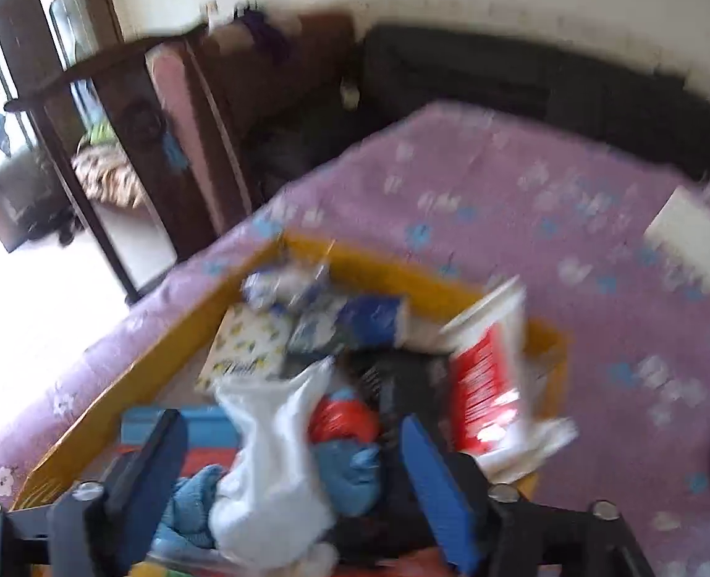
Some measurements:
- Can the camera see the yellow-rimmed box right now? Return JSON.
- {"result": true}
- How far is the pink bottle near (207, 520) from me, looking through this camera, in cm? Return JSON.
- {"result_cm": null}
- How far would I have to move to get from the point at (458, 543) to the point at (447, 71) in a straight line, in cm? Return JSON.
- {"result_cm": 158.2}
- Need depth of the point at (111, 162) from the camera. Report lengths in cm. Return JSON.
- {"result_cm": 167.0}
